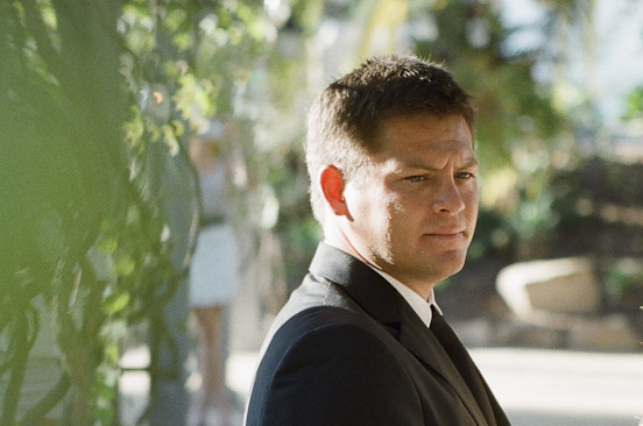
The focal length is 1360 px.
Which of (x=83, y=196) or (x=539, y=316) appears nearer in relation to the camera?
(x=83, y=196)

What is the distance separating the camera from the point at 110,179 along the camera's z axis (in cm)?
372

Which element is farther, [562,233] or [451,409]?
[562,233]

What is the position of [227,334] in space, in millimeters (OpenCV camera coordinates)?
(-521, 679, 7630)

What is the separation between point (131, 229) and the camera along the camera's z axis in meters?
4.24

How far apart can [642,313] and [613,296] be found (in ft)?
2.87

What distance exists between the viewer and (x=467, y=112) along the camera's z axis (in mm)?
1958

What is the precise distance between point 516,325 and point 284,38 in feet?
10.9

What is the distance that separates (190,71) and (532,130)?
1136cm

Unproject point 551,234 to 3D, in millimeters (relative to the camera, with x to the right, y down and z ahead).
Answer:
(2627, 245, 15405)

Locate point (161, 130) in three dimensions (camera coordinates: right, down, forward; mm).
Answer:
(-523, -269, 4516)

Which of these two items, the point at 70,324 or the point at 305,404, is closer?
the point at 305,404

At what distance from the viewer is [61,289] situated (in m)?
3.43

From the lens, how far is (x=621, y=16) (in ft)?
58.2

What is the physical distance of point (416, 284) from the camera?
6.30 ft

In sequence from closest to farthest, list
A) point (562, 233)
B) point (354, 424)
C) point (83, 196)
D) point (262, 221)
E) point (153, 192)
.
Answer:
1. point (354, 424)
2. point (83, 196)
3. point (153, 192)
4. point (262, 221)
5. point (562, 233)

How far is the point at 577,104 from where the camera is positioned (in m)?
19.8

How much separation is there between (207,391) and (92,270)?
4.39 meters

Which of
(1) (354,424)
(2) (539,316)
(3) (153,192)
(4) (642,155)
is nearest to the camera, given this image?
(1) (354,424)

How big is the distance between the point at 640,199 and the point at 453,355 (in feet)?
49.0

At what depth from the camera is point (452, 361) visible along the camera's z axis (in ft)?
6.60

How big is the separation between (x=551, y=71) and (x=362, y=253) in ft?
49.6

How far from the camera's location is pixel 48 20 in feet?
15.6
